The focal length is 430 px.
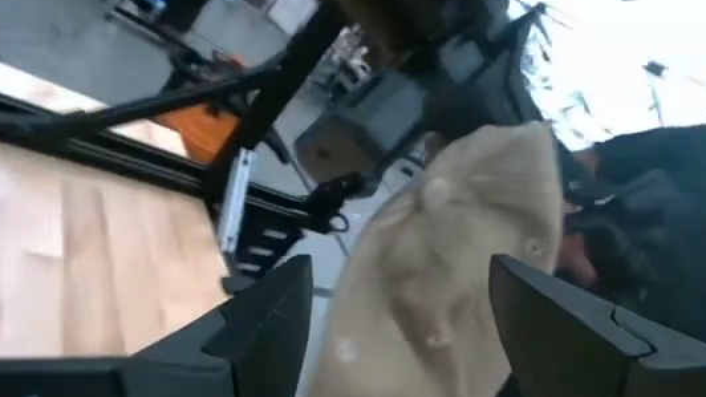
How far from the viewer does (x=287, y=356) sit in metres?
0.083

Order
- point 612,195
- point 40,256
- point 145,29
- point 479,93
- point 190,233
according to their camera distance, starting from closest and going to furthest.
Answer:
point 479,93
point 40,256
point 190,233
point 612,195
point 145,29

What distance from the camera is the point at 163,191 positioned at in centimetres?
62.0

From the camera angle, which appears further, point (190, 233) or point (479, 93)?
point (190, 233)

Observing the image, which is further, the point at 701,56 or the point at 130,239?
the point at 701,56

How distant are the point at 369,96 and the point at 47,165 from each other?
1.679ft

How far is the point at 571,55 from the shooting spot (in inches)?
132.67

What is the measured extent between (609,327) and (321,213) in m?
0.788

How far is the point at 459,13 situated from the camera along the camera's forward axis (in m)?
0.179

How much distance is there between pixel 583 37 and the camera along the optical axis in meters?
3.305

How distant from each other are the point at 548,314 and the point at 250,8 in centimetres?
452.6

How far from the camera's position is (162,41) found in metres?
3.544

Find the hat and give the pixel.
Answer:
(459, 278)

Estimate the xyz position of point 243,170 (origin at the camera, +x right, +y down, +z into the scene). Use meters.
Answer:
(-0.163, -0.041, 0.646)

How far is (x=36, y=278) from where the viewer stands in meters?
0.392

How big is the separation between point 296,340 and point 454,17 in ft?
0.479

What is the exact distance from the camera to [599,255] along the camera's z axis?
25.90 inches

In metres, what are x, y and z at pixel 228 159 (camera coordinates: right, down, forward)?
(-0.186, -0.058, 0.651)
